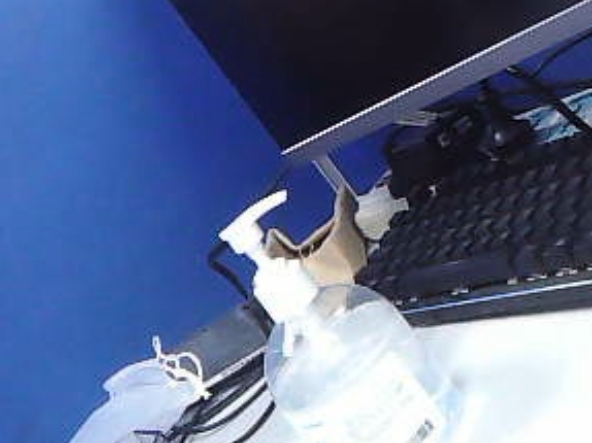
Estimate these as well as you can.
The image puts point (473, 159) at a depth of 0.752 m.
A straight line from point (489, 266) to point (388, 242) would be 0.155 m long.
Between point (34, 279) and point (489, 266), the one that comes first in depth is point (489, 266).
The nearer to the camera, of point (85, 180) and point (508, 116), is point (508, 116).
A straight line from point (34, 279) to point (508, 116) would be 0.417 m long.
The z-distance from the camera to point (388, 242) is 0.732 m.
